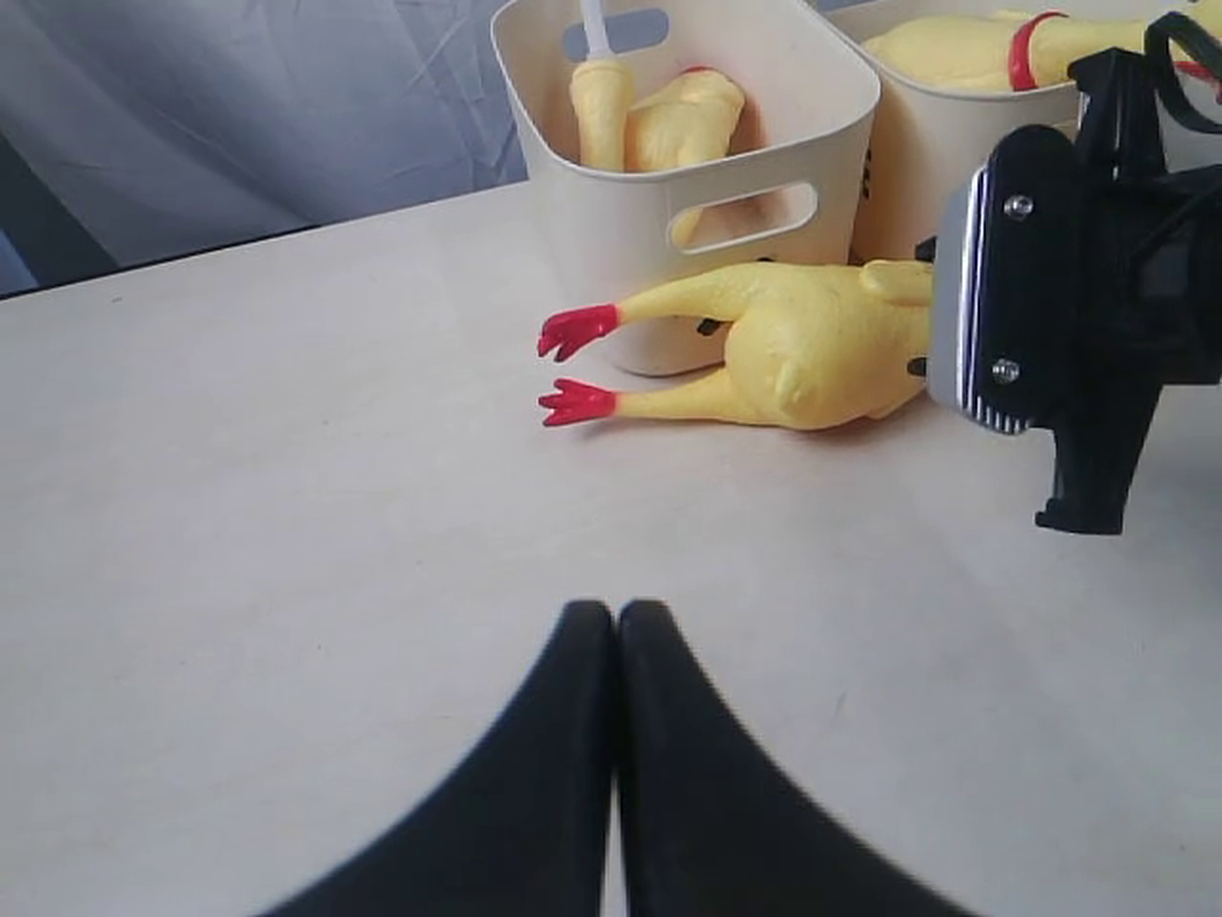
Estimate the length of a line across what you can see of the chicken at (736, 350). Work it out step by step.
Real size ~ 8.5 cm
Edges: (736, 264), (736, 423)
Apparent size = 423 - 264 = 159 px
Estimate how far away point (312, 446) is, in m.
0.54
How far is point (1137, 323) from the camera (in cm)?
24.8
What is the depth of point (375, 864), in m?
0.06
